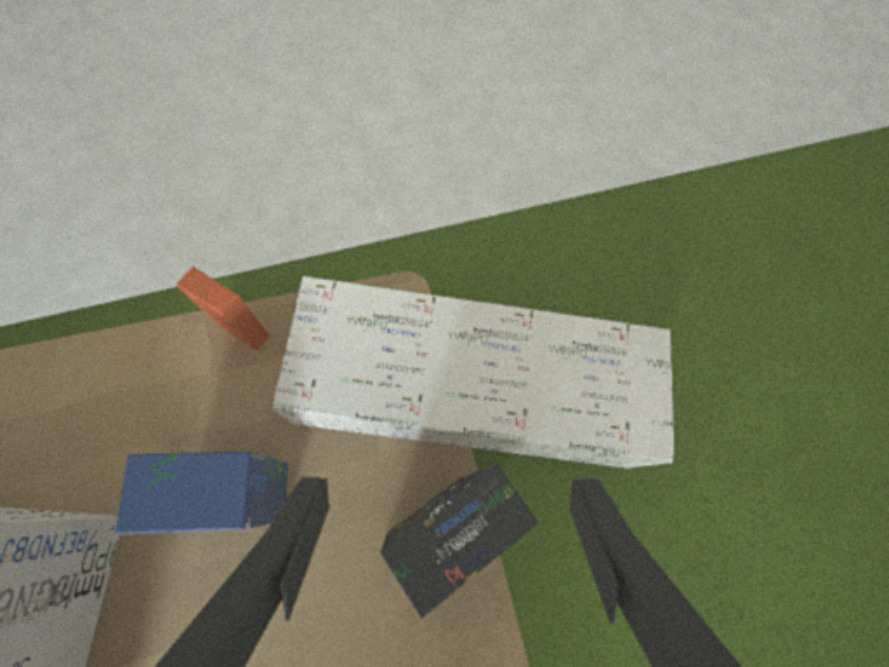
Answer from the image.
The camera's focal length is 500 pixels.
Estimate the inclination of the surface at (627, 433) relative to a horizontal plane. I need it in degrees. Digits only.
0

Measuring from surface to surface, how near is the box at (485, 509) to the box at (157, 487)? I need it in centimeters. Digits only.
5.9

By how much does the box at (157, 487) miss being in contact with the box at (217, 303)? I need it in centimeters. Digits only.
6.9

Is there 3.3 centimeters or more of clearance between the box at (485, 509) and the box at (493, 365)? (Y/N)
N

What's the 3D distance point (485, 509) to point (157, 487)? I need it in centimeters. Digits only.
14.1

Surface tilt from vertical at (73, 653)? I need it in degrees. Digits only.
0

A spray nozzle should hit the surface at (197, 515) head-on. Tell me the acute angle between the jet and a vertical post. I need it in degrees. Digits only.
0

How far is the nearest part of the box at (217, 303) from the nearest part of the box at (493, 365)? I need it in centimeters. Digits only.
2.7

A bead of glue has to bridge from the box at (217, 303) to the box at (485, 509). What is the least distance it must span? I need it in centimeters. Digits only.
13.8

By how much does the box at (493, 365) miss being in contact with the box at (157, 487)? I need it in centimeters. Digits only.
2.3

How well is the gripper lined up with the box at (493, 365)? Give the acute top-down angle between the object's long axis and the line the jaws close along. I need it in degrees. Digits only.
6

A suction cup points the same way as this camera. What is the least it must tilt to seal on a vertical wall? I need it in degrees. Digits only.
71

